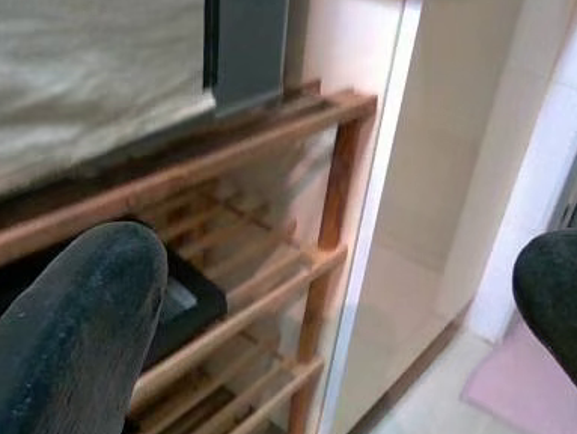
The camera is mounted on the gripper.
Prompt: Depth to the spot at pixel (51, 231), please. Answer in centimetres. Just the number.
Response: 36.4

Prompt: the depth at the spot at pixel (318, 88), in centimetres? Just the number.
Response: 63.9

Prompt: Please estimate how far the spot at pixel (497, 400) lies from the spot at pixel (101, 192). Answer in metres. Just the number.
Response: 0.951

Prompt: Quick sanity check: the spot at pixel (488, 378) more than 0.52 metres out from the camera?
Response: Yep.

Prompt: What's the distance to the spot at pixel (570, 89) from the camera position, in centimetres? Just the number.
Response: 100.0

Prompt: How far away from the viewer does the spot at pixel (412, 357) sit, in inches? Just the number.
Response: 41.1

